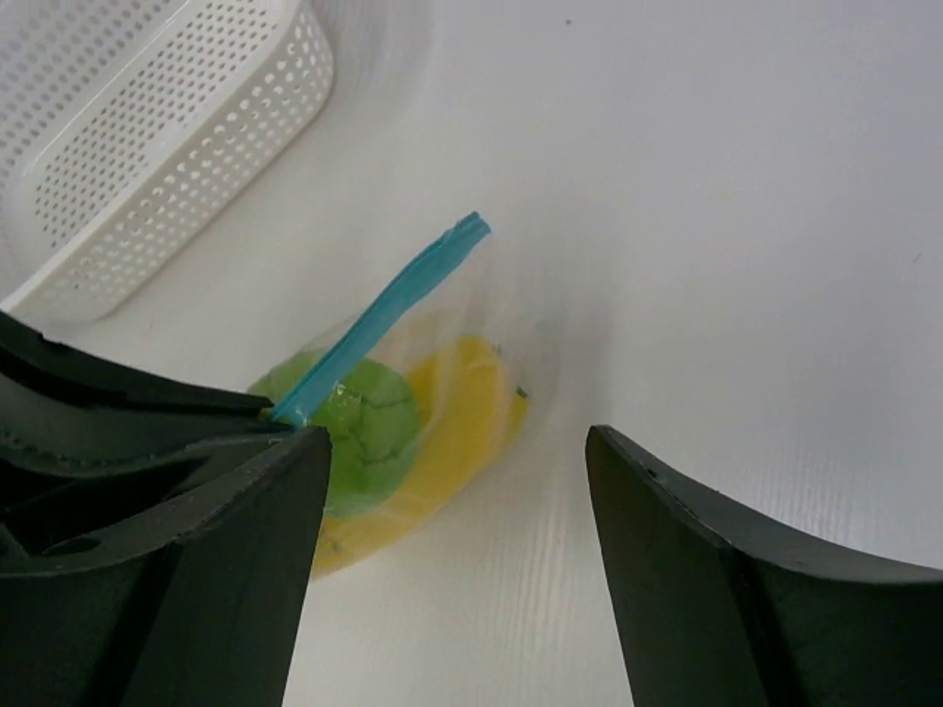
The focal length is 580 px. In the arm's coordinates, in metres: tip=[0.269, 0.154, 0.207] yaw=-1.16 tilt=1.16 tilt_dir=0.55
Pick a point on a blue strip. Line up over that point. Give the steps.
Blue strip: pixel (447, 254)
Going straight down, the gripper lands at: (564, 479)
Error right in the image ~ -0.010 m
Error up in the image ~ 0.060 m
Image right, in the arm's axes = (cos(yaw), sin(yaw)) = (cos(-1.16), sin(-1.16)) = (0.399, -0.917)
Image up, in the arm's axes = (-sin(yaw), cos(yaw)) = (0.917, 0.399)
Move = error right * image right + error up * image up = -0.010 * (0.399, -0.917) + 0.060 * (0.917, 0.399) = (0.051, 0.033) m
Goal = tip + move = (0.269, 0.154) + (0.051, 0.033) = (0.320, 0.187) m
Distance to move = sqrt(0.051**2 + 0.033**2) = 0.061 m
Lined up already (within 0.02 m)? 0.061 >= 0.02, so no
